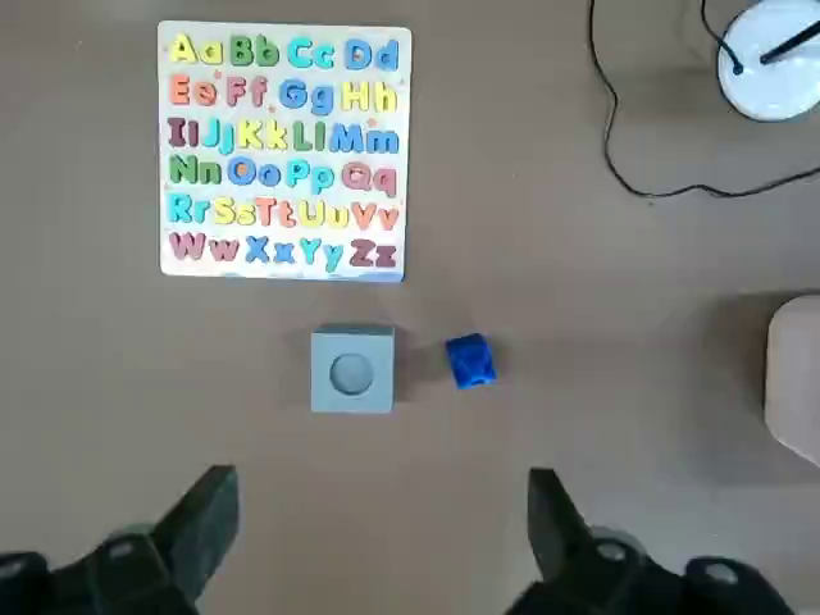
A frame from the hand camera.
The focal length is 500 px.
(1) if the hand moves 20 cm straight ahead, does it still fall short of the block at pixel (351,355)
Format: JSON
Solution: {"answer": true}
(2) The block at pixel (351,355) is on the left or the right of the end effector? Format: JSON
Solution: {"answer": "left"}
